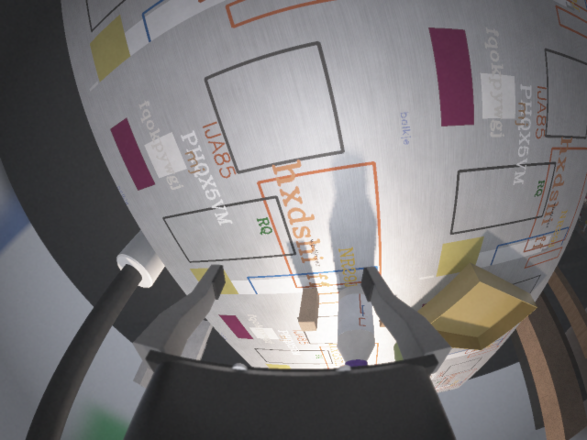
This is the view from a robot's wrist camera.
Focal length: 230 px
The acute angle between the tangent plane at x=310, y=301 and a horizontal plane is 90°.
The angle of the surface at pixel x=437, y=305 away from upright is 0°.
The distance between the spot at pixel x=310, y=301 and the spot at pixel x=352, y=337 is 0.084 m.
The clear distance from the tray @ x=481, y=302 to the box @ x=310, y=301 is 0.174 m.
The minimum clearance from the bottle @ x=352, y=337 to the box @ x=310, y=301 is 0.029 m.
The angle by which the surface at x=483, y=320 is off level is 0°.
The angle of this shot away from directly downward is 35°.
